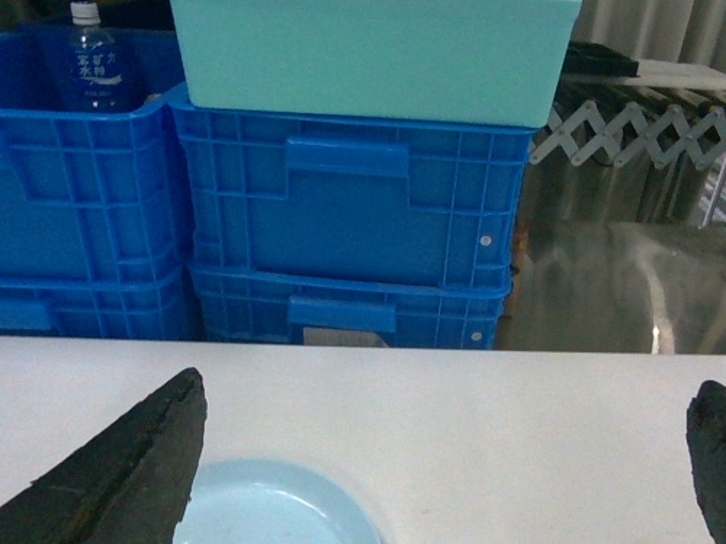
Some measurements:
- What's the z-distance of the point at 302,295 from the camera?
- 56.3 cm or so.
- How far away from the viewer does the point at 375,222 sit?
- Depth: 52.6 cm.
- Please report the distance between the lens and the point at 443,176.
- About 49.8 cm from the camera.
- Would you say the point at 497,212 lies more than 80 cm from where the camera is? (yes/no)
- No
